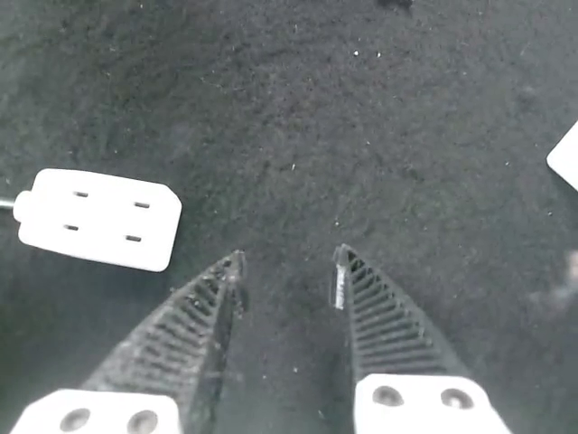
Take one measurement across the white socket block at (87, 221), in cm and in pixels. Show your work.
Actual size ≈ 3.0 cm
Edges: (81, 258), (96, 173)
Size in pixels = √((96 − 81)² + (258 − 173)²) = 86 px
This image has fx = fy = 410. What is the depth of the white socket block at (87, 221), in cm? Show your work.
Depth = focal length × actual size / size in pixels = 410 × 3.0 / 86 = 14.3 cm
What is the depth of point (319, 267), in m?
0.161
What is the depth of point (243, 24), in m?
0.181
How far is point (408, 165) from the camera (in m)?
0.173
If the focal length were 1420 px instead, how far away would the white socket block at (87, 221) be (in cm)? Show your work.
Depth = focal length × actual size / size in pixels = 1420 × 3.0 / 86 = 49.5 cm
